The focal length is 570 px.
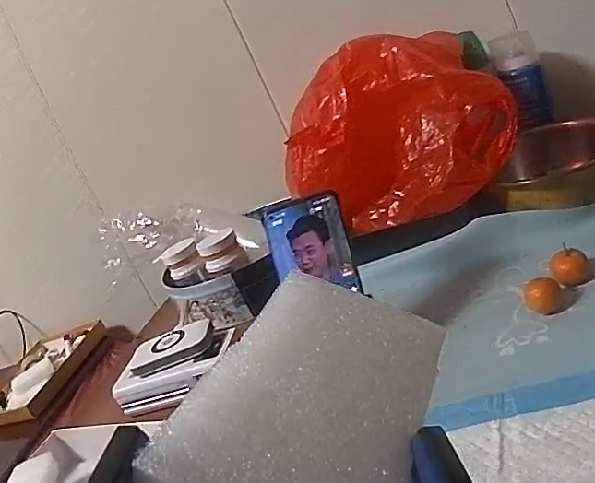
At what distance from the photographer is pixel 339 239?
1.609 ft

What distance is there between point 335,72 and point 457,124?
158 mm

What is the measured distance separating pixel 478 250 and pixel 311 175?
20.6 cm

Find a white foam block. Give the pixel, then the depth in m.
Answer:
(294, 441), 0.113 m

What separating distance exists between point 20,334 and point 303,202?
39.57 inches

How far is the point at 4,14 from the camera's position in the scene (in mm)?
902

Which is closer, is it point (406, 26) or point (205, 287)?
point (205, 287)

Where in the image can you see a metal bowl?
(562, 159)

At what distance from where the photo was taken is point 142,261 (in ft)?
3.120

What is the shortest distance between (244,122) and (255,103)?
36 mm

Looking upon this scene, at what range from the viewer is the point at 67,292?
3.724 feet

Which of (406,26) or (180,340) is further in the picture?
(406,26)

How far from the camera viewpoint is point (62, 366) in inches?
38.48

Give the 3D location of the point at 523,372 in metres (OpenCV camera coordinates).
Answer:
(0.176, 0.099, 0.408)

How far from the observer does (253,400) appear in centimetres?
12.2

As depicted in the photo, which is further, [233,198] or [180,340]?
[233,198]

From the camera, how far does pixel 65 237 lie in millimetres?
1077

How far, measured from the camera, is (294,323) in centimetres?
14.9

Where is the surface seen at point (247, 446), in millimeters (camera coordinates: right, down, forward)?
(-10, 42, 111)
